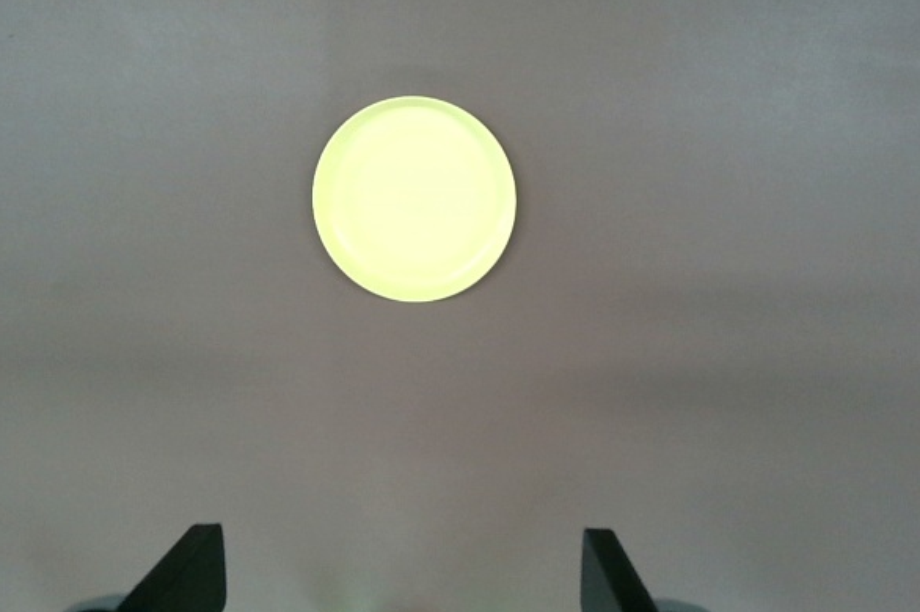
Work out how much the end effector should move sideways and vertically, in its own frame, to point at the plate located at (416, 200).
16 millimeters left, then 126 millimeters up
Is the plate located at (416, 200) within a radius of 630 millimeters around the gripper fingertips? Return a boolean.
True
